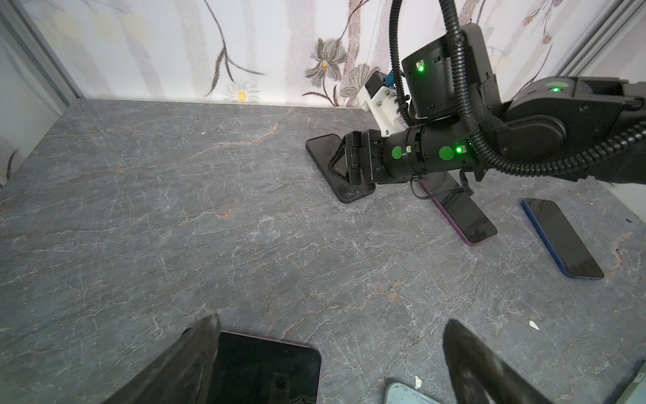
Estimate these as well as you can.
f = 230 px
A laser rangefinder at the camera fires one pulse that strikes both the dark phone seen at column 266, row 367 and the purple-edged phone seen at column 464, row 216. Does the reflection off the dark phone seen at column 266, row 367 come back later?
no
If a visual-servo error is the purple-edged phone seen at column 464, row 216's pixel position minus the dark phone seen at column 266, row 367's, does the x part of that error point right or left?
right
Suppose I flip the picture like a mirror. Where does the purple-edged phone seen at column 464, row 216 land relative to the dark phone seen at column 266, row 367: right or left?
left
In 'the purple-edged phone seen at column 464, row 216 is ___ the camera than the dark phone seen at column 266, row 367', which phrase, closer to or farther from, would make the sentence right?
farther from
